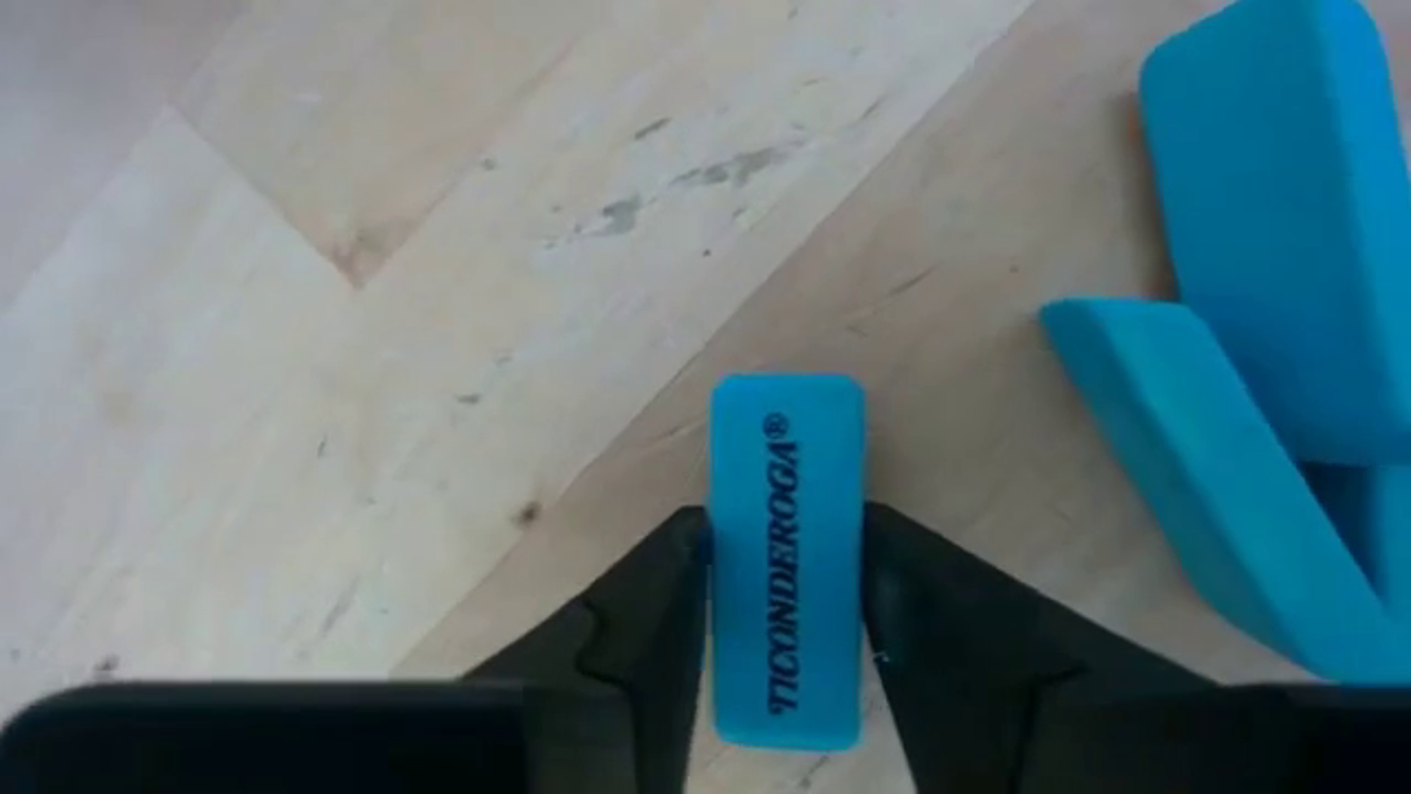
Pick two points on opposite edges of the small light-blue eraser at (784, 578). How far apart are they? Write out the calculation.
Physical size ≈ 5.4 cm
Edges: (782, 748), (788, 375)
Size in pixels = sqrt((788 - 782)^2 + (748 - 375)^2) = 373 px
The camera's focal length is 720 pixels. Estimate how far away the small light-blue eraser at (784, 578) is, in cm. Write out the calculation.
Distance = focal length * physical size / size in pixels = 720 * 5.4 / 373 = 10.4 cm
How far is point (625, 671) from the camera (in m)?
0.06
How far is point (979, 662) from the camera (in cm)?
6.6
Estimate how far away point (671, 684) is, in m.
0.07
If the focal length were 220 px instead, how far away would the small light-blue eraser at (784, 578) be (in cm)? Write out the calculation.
Distance = focal length * physical size / size in pixels = 220 * 5.4 / 373 = 3.2 cm
